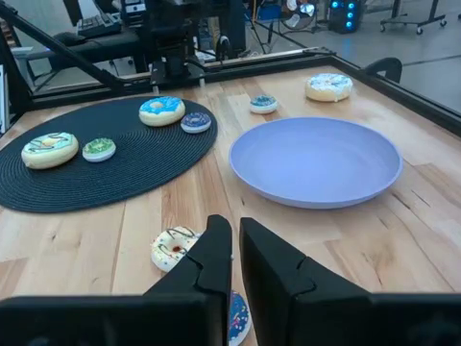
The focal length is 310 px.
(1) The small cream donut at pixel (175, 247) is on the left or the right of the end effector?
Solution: left
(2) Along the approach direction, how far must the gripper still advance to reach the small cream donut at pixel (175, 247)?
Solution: roughly 15.0 centimeters
